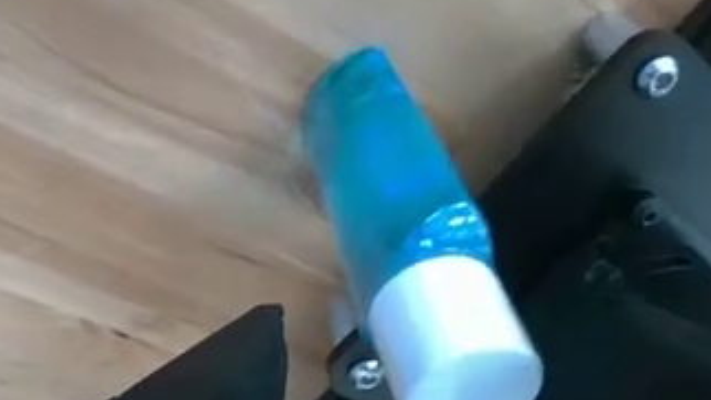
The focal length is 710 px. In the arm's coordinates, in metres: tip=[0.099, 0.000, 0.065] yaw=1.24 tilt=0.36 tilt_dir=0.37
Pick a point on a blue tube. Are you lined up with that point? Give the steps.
Blue tube: at (402, 259)
Going straight down, the gripper lands at: (441, 280)
Error right in the picture ≈ -0.006 m
Error up in the picture ≈ 0.002 m
Picture right, in the arm's axes = (cos(yaw), sin(yaw)) = (cos(1.24), sin(1.24)) = (0.325, 0.946)
Picture up, in the arm's axes = (-sin(yaw), cos(yaw)) = (-0.946, 0.325)
Move = error right * picture right + error up * picture up = -0.006 * (0.325, 0.946) + 0.002 * (-0.946, 0.325) = (-0.004, -0.005) m
Goal = tip + move = (0.099, 0.000) + (-0.004, -0.005) = (0.095, -0.005) m
Length of the move = sqrt((-0.004)^2 + (-0.005)^2) = 0.006 m
Lined up (within 0.02 m)? 0.006 < 0.02, so yes
